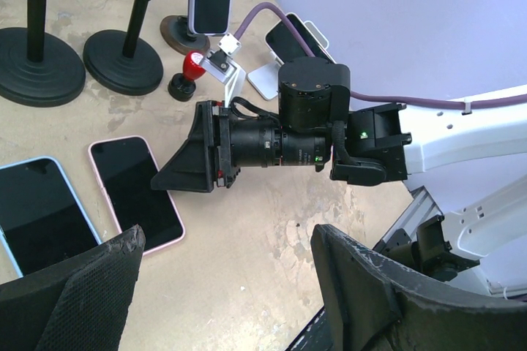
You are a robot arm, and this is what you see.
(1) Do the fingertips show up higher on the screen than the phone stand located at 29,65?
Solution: No.
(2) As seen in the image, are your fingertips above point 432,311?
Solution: Yes.
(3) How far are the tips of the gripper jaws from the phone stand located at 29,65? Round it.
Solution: 37 cm.
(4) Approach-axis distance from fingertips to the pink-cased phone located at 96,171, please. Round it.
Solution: 17 cm.
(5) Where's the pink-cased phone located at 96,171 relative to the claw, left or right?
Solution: Left.
